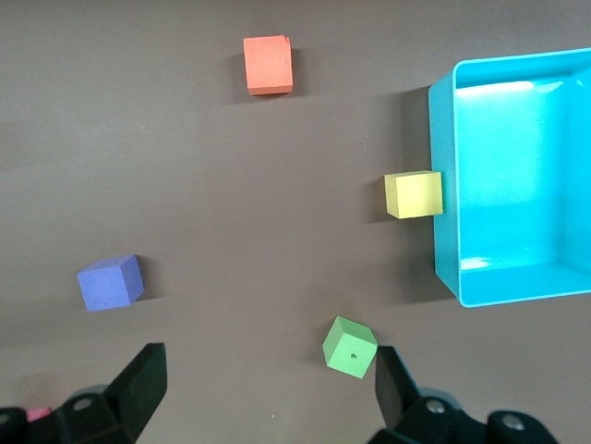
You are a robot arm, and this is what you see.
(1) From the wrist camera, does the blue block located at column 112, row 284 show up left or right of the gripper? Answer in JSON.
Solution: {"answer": "left"}
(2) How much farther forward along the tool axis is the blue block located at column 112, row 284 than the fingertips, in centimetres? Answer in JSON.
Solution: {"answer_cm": 34}
